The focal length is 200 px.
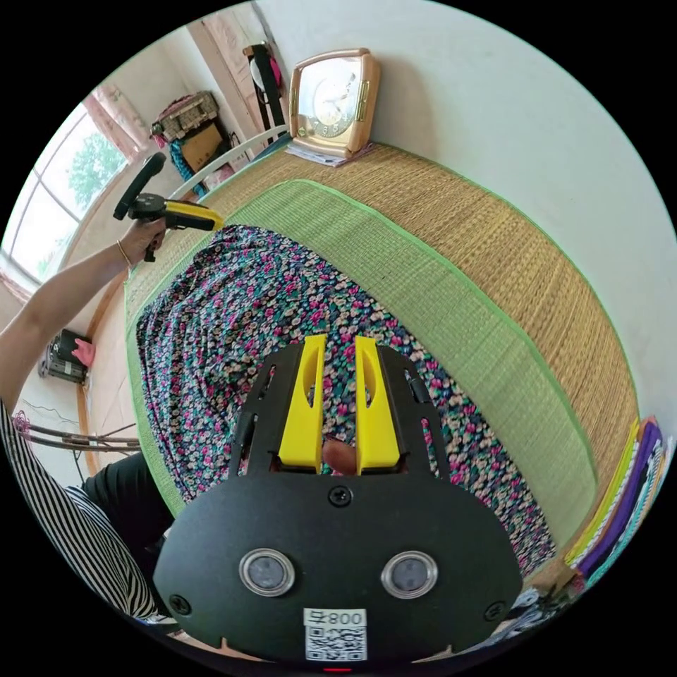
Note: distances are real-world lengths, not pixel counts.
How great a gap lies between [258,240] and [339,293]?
0.187 m

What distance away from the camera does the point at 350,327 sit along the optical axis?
23.9 cm

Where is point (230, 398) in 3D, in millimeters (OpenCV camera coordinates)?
(-138, 67, 224)

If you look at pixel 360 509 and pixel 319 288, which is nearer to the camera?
pixel 360 509

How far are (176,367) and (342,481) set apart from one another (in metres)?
0.332

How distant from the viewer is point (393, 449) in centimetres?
6.2

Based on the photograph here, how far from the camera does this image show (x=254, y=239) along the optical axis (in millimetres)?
302

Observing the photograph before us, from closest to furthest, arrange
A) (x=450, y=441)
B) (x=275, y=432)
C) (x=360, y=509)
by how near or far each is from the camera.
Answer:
(x=360, y=509), (x=275, y=432), (x=450, y=441)

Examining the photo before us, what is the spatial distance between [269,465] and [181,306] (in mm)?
362

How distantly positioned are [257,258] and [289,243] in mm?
57

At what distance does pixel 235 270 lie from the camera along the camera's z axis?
28.2 cm

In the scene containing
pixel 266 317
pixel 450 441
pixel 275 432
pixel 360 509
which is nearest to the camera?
pixel 360 509

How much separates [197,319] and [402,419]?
330mm

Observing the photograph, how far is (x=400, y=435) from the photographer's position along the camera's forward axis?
6.6 centimetres

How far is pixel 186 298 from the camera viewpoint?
0.956 feet

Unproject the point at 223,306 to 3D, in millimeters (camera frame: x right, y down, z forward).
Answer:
(-174, -57, 263)

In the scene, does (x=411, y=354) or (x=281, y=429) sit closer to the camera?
(x=281, y=429)

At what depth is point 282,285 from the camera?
0.851 ft

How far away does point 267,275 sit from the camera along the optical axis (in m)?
0.268

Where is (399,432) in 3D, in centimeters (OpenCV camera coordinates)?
(2.2, 3.2, 6.7)

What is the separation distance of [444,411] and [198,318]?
367mm

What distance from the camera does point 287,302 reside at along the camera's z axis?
0.820 ft
